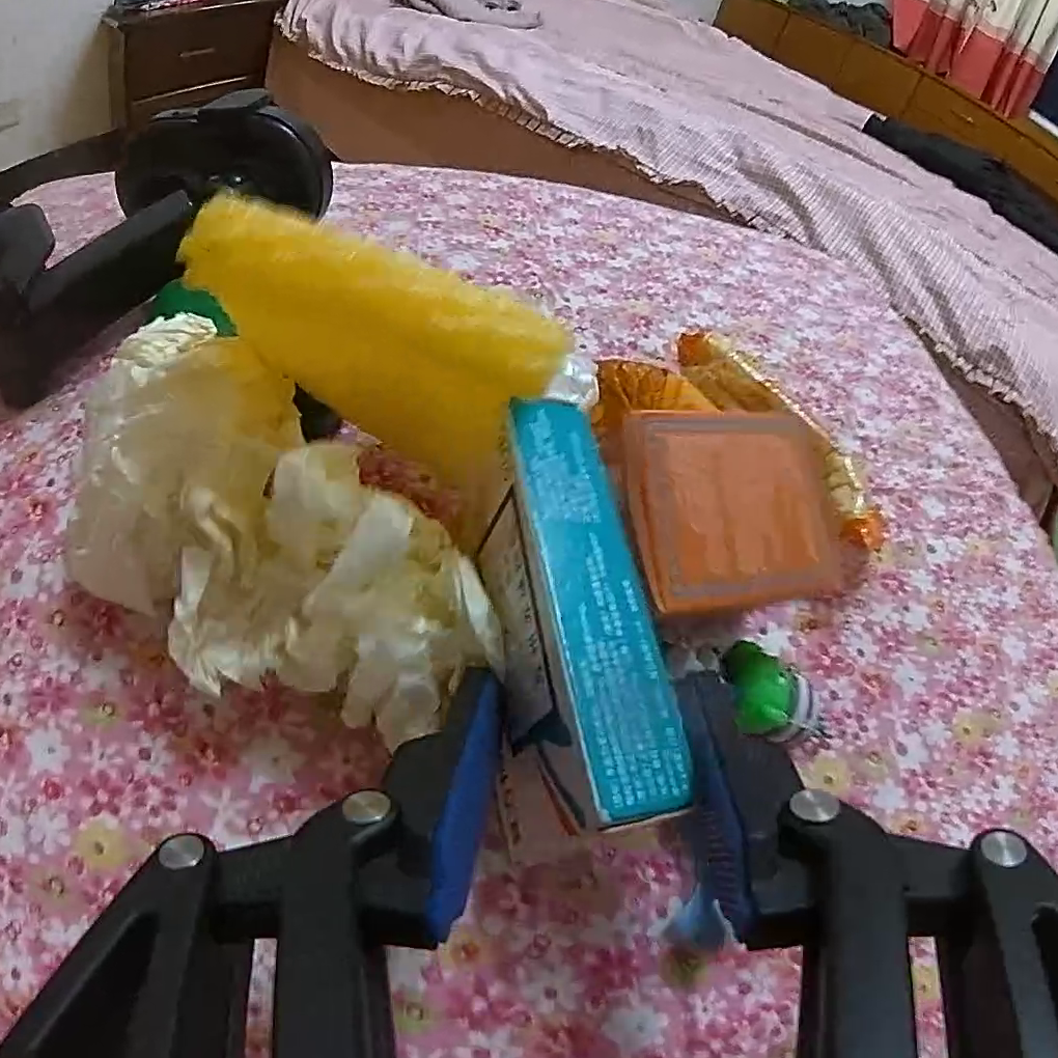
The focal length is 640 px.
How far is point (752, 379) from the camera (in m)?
0.203
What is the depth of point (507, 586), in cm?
11.0
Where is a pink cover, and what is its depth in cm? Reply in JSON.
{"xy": [984, 322], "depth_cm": 61.0}
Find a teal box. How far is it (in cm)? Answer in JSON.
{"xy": [587, 687], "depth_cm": 9.2}
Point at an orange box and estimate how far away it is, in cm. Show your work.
Location: (725, 495)
Edge pixels: (712, 412), (747, 606)
Apparent size = sqrt((747 - 712)^2 + (606 - 412)^2) = 197 px
Physical size: about 4.4 cm
Depth = focal length * physical size / apparent size = 640 * 4.4 / 197 = 14.3 cm
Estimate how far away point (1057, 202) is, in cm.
198.9
